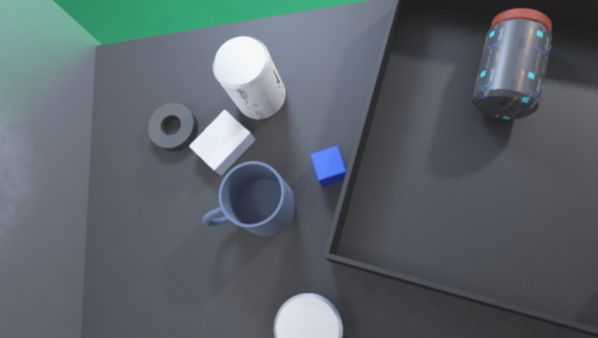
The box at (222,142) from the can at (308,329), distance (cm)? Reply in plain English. The real-world distance between the box at (222,142) and the can at (308,329) is approximately 28 centimetres.
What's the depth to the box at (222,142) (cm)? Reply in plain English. Measured from the camera, the box at (222,142) is 66 centimetres away.
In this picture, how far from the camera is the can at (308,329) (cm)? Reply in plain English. The estimated depth of the can at (308,329) from the camera is 56 centimetres.
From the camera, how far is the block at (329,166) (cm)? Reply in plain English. The block at (329,166) sits 61 centimetres from the camera.
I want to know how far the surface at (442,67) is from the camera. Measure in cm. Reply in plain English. The range from the camera to the surface at (442,67) is 66 centimetres.
